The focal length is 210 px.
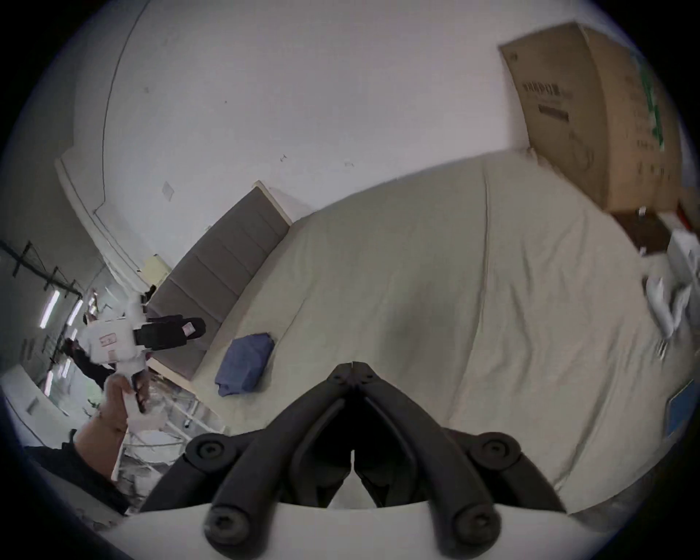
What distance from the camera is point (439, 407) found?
260 mm

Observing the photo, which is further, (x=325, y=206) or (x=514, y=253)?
(x=325, y=206)

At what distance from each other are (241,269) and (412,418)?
1.14m

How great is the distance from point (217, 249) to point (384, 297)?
0.90m

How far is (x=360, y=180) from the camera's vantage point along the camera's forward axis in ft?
3.45

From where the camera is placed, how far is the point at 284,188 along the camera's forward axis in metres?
1.20

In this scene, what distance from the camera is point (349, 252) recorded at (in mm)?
696

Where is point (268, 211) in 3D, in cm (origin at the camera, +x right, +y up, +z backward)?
(-52.7, 44.4, -122.1)

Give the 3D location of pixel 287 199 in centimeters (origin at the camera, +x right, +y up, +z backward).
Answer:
(-41.4, 53.2, -126.8)

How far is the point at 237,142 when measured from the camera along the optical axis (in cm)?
98.7

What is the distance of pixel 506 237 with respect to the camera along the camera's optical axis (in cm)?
39.2

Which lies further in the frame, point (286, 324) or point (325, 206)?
point (325, 206)

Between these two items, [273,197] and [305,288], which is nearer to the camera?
[305,288]

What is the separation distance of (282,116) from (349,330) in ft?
3.65

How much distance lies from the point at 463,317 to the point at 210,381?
848 mm

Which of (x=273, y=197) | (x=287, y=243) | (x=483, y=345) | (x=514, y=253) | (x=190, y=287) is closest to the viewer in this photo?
(x=483, y=345)

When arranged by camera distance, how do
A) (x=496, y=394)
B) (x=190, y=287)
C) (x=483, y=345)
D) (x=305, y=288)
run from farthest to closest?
(x=190, y=287)
(x=305, y=288)
(x=483, y=345)
(x=496, y=394)

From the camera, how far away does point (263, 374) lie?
500 millimetres

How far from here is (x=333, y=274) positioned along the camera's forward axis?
652mm

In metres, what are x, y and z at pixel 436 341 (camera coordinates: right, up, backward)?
(0.155, -0.109, -0.340)

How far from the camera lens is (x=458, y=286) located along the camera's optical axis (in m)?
0.39

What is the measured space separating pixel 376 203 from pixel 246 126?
3.024 ft

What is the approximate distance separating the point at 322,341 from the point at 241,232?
2.920ft
